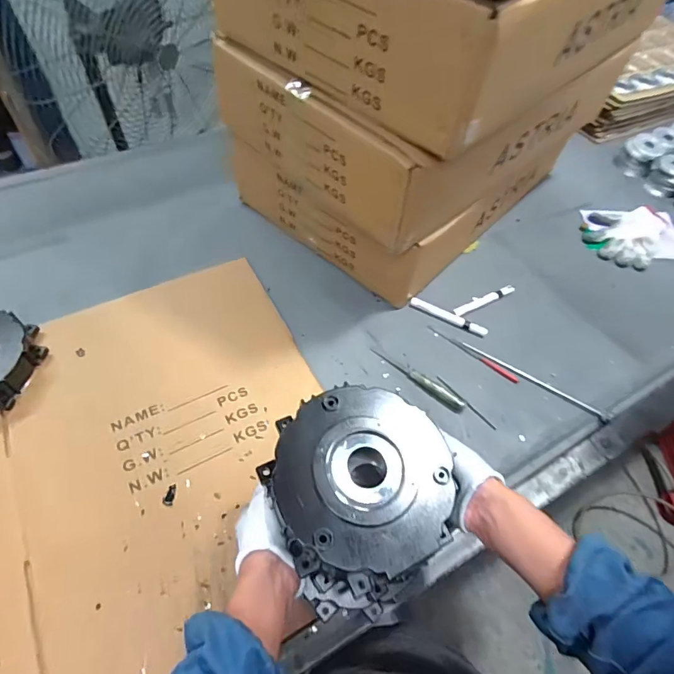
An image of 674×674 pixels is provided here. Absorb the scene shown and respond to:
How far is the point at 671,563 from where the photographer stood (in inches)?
53.68

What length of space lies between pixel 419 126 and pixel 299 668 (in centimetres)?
63.7

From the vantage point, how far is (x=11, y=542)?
542 millimetres

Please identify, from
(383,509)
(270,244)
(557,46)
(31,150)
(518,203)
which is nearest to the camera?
(383,509)

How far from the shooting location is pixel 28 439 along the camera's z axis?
2.032 feet

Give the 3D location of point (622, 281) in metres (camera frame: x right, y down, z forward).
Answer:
(0.576, -0.113, 0.882)

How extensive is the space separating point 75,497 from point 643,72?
65.53 inches

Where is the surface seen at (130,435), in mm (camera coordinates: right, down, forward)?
(-298, 142, 628)

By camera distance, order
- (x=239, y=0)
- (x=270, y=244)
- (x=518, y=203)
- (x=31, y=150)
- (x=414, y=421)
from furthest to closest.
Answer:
(x=31, y=150), (x=518, y=203), (x=270, y=244), (x=239, y=0), (x=414, y=421)

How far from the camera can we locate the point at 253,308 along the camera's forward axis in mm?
764

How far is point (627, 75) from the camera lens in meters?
1.212

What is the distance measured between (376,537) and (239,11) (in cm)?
69.4

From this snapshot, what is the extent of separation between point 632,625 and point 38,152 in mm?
2437

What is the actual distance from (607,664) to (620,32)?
828 mm

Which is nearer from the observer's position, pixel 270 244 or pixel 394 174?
pixel 394 174

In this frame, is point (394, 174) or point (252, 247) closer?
point (394, 174)

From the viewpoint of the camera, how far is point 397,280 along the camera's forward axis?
758mm

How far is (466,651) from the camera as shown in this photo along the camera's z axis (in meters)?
1.168

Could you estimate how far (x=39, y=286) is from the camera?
89.4 centimetres

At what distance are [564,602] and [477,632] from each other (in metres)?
1.025

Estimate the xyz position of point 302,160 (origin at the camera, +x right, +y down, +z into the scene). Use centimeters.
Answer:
(-5.4, -27.8, 68.5)

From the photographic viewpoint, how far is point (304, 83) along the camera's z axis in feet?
1.972
